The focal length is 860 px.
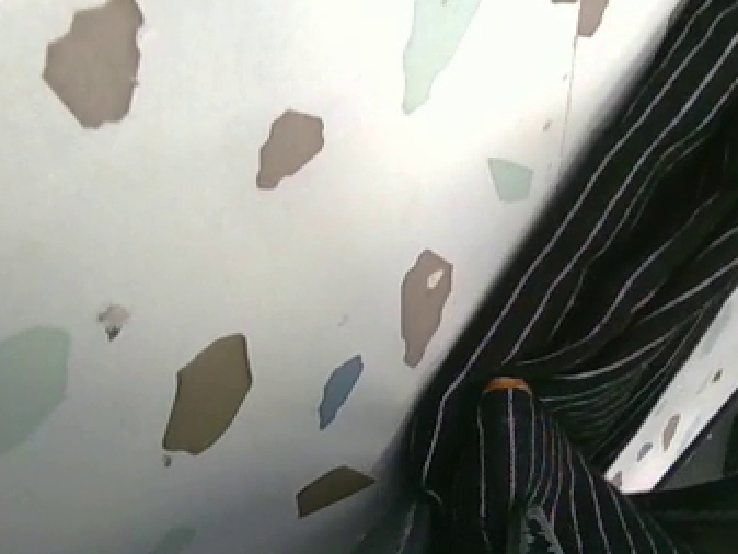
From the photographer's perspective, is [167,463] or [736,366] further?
[736,366]

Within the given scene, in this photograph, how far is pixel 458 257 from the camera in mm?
133

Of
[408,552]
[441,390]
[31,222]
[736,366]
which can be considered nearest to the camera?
[31,222]

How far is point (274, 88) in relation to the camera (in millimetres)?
93

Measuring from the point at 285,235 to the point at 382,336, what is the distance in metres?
0.030

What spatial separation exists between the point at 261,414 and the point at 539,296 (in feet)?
0.189

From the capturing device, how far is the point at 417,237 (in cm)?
12.2

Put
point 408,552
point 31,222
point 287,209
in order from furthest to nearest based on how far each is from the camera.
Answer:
point 408,552
point 287,209
point 31,222

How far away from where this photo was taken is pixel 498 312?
148 mm

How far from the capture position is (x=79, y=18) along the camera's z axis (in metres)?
0.076

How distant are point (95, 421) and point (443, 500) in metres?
0.070

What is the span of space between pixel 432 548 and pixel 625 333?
5.5cm

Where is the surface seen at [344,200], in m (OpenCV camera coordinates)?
(-0.003, -0.009, 0.108)

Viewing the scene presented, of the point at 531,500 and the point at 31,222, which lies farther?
the point at 531,500

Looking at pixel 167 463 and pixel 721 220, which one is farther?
pixel 721 220

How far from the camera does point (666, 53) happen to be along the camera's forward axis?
0.154 m

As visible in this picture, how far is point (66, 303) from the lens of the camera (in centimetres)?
8.6

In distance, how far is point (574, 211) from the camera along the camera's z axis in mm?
149

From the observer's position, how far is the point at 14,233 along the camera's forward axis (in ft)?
0.259

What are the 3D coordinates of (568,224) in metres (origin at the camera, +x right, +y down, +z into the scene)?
(0.035, -0.009, 0.149)

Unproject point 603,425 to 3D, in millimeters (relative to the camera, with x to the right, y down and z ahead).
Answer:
(49, 31, 172)

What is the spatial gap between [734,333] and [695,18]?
0.569ft
